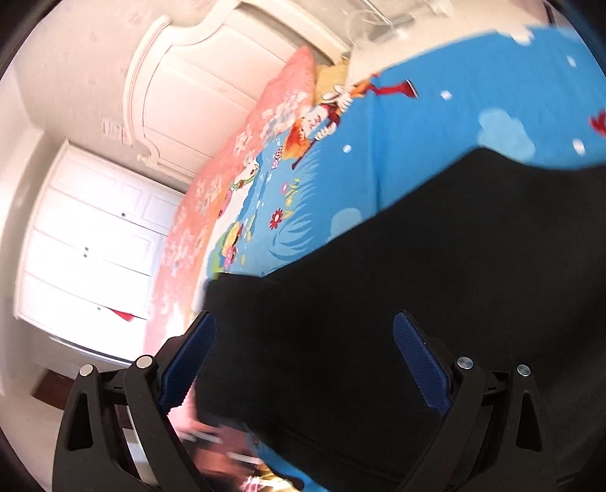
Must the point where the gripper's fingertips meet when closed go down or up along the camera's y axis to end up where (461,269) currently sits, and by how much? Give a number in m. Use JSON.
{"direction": "up", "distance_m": 0.025}

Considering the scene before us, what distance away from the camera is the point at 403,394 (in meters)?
0.129

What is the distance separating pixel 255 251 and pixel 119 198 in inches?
79.07

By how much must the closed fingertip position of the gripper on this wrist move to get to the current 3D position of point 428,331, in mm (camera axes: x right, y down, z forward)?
(81, 17, 6)

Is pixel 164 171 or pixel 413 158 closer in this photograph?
pixel 413 158

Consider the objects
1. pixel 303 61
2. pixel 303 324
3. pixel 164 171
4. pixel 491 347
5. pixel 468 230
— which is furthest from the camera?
pixel 164 171

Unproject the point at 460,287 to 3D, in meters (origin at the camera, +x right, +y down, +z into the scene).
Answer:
(0.100, 0.023, 0.125)

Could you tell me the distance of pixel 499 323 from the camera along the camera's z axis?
97 mm

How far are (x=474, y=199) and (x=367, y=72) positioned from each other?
0.431m

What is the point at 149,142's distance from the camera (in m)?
1.148

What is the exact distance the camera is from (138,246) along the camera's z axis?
1.700 m

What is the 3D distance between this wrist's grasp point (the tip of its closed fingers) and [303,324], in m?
0.102

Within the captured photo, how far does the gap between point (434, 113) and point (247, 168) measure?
1.768 feet

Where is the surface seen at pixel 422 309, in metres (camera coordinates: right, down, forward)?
(0.081, 0.040, 0.143)

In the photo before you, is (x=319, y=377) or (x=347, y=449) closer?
(x=347, y=449)

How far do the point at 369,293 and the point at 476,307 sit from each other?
0.087 m

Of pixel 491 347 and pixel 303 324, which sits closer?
pixel 491 347

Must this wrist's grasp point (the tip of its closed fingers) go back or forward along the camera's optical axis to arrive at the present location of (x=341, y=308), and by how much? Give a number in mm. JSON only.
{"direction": "forward", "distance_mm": 68}

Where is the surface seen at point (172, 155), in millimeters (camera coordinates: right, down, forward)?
(-897, -647, 1296)

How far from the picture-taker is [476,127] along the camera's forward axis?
0.151 metres

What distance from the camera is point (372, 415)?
13.9cm

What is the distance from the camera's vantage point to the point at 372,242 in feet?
0.616

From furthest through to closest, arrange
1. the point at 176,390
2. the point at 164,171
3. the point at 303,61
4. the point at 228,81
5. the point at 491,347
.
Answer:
1. the point at 164,171
2. the point at 228,81
3. the point at 303,61
4. the point at 491,347
5. the point at 176,390

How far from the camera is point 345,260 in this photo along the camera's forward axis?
206 mm

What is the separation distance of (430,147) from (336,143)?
15.4 centimetres

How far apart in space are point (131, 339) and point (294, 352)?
7.227 ft

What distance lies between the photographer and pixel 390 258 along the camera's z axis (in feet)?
0.569
